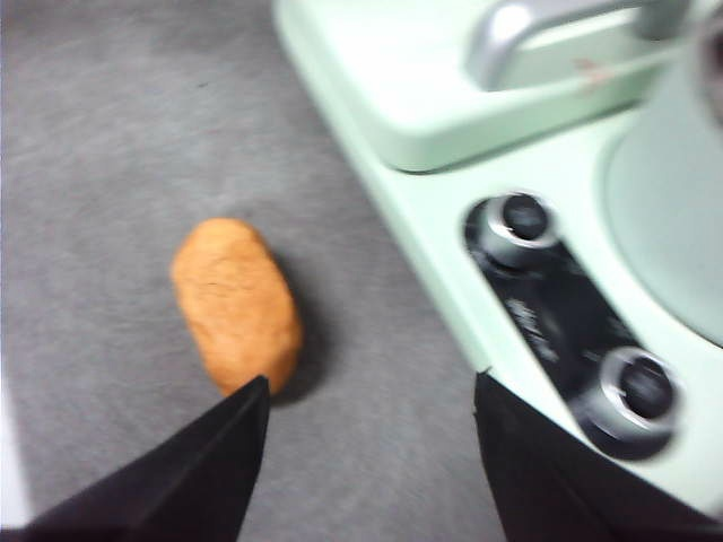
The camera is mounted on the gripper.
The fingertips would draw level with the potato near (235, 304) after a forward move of 10.9 centimeters.
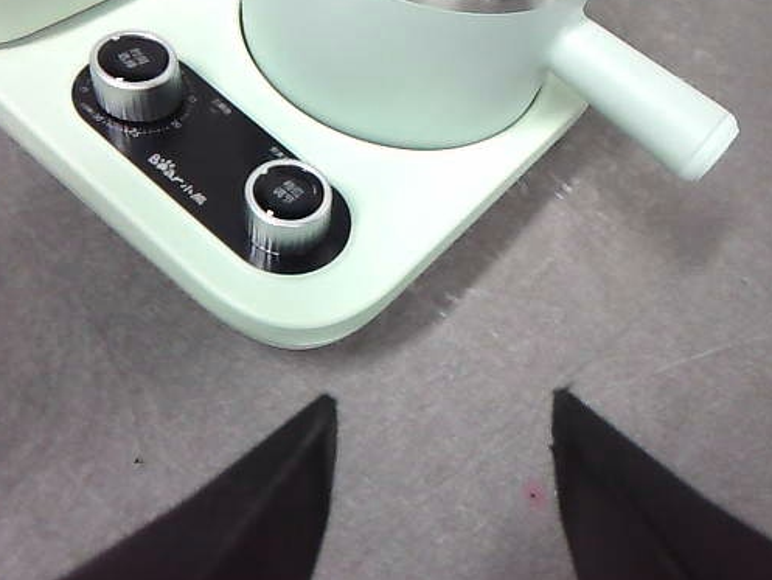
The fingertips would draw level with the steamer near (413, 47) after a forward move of 17.4 centimeters.
